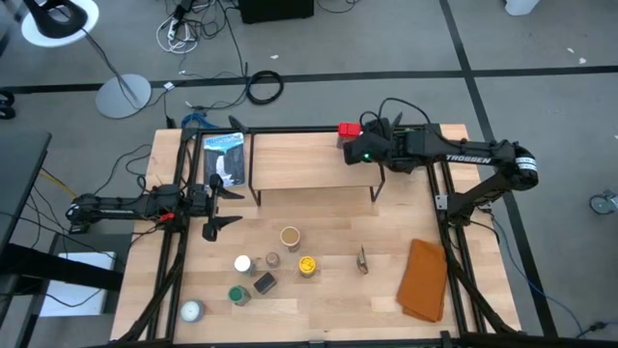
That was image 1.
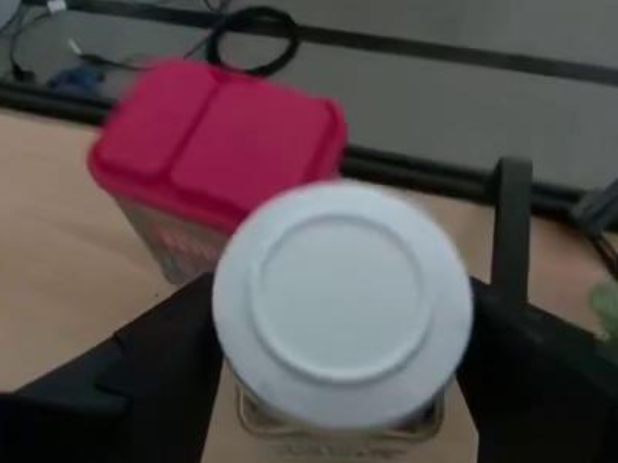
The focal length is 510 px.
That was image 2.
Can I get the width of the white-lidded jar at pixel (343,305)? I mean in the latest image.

The white-lidded jar at pixel (343,305): about 41 mm.

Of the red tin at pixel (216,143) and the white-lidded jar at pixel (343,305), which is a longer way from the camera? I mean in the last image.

It's the red tin.

